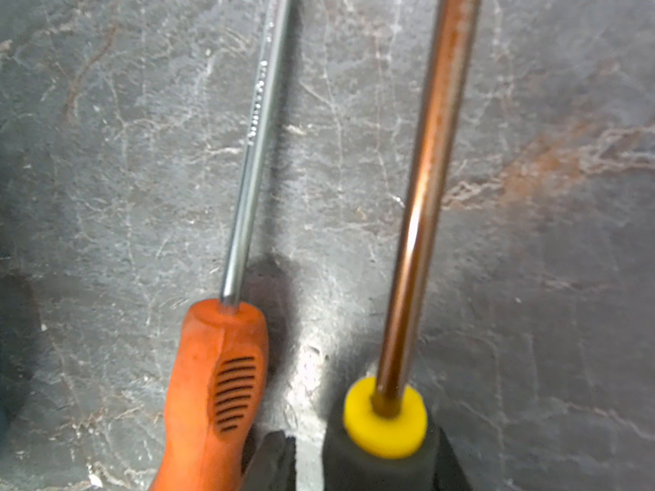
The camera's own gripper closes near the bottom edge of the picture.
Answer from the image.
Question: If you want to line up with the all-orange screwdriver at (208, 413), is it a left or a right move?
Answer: left

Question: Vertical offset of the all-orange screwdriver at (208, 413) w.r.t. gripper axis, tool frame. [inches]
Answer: up by 0.5

